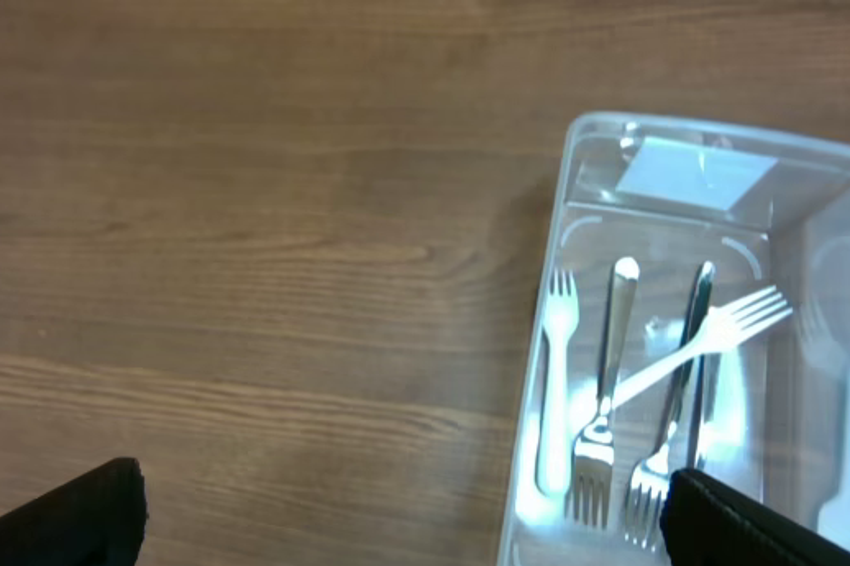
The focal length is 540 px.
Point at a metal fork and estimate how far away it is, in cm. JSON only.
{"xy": [593, 445], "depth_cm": 36.4}
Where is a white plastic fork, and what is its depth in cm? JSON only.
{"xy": [735, 320], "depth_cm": 38.2}
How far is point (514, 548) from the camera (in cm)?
35.1
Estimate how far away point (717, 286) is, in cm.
39.1
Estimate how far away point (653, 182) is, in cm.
37.6
